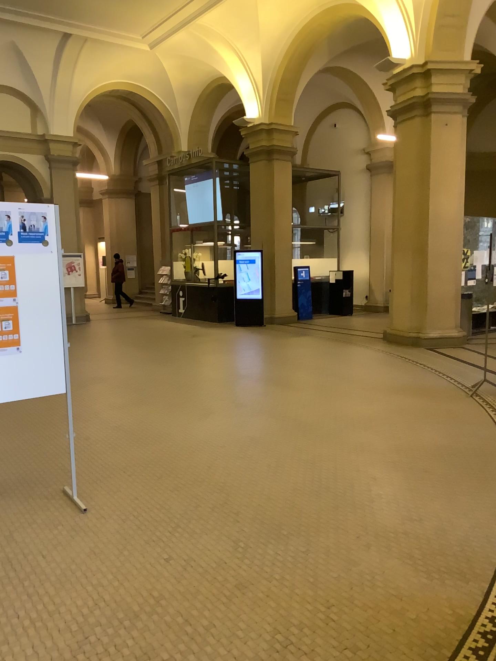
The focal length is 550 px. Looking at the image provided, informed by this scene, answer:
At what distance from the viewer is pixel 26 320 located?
11.0 feet

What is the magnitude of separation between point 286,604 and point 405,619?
1.71 ft

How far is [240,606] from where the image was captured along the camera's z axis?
247 cm

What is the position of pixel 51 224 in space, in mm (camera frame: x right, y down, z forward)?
(-1222, -618, 3424)

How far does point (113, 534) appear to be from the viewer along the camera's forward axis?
314 cm

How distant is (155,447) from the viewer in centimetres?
459

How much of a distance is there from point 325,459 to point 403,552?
1371 millimetres

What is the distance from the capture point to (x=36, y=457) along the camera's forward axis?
14.1ft

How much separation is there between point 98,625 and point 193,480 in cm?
158

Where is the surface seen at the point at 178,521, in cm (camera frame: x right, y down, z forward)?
(-41, 119, 329)

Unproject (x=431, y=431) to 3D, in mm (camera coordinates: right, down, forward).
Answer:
(1624, 951, 4816)

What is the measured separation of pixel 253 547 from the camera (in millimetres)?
2979

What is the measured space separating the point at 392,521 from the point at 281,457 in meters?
1.24

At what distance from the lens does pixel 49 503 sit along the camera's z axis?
354 centimetres

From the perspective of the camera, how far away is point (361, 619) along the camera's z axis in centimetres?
238

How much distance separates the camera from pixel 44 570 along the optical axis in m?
2.78
